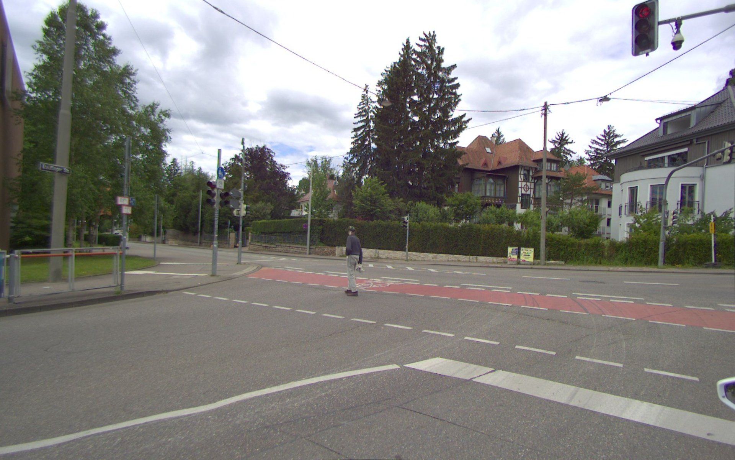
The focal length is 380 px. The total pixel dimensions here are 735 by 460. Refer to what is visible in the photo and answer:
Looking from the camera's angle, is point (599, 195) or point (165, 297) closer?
point (165, 297)

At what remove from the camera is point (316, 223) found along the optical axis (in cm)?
3466

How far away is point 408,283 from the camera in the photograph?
1122 centimetres

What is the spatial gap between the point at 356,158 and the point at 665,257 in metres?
43.4

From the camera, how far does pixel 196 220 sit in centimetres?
5990

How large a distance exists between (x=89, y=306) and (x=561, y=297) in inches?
407

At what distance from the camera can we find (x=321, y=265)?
674 inches

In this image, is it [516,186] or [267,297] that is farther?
[516,186]

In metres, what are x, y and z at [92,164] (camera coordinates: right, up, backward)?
(-13.04, 3.10, -17.71)

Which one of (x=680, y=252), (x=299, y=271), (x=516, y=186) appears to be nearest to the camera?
(x=299, y=271)

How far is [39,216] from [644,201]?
4422cm

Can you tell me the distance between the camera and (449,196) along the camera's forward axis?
37.0 metres

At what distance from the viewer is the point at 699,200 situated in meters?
29.9

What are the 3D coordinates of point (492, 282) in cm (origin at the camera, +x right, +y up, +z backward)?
(376, -147, -1155)

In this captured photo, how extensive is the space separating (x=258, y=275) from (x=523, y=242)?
761 inches

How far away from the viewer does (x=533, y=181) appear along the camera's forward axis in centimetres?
5148

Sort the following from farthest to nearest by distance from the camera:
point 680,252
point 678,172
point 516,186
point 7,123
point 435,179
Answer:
1. point 516,186
2. point 435,179
3. point 678,172
4. point 680,252
5. point 7,123

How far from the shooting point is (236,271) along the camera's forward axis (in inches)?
545

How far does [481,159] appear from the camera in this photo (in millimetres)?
55176

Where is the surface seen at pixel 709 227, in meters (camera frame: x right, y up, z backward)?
(19.67, 0.28, -21.85)

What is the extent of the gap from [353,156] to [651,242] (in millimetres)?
44622

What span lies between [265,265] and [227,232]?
35669 mm
